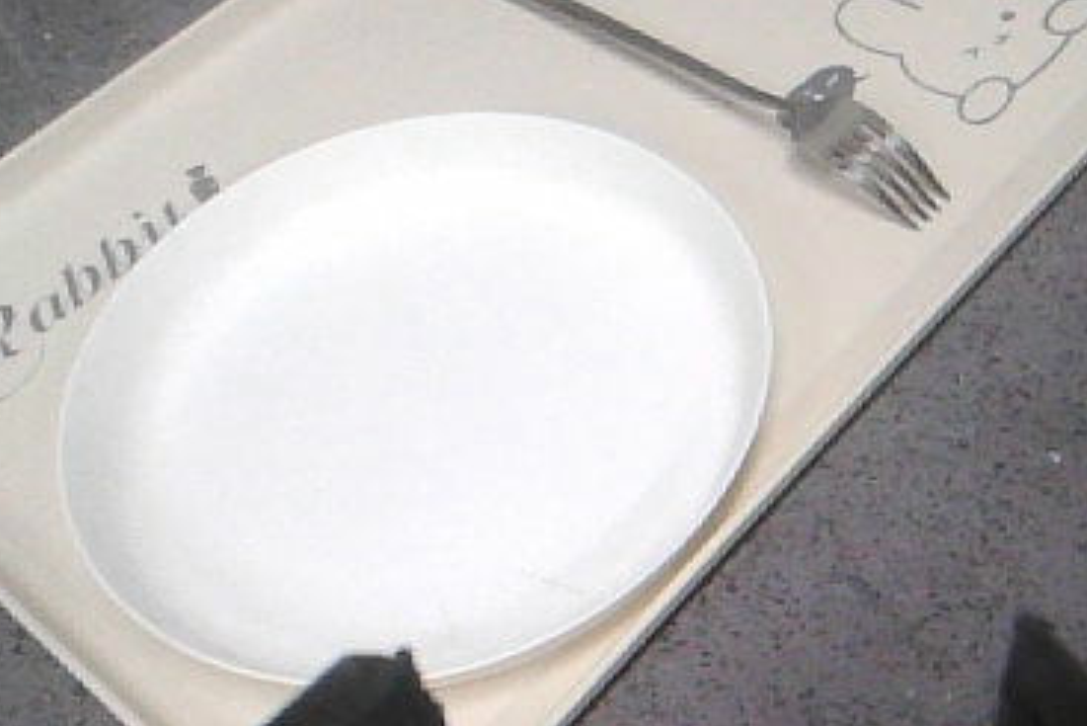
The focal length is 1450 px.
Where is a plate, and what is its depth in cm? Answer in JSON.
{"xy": [430, 386], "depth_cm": 39.0}
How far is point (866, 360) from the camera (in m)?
0.385
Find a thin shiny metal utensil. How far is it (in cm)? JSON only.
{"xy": [833, 128], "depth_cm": 43.7}
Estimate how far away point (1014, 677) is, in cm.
11.4
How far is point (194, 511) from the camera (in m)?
0.374
